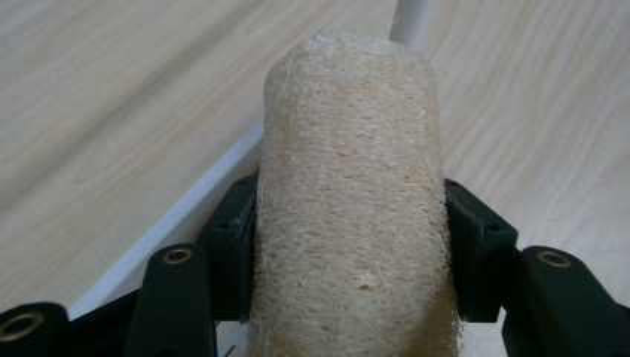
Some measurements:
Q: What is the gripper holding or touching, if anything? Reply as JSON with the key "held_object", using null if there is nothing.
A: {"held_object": "loofah"}
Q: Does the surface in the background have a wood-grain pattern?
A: Yes, the pale surface in the background has a wood-grain pattern.
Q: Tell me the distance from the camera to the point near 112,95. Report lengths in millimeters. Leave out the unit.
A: 145
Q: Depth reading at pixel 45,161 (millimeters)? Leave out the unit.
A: 132
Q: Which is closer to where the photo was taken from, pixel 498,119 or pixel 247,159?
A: pixel 247,159
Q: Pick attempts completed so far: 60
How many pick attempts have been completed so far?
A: 60 pick attempts
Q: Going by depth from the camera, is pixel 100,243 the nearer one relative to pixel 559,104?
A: yes
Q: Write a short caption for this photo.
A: A beige, fibrous loofah sits between two black gripper fingers above a pale wood-grain surface.
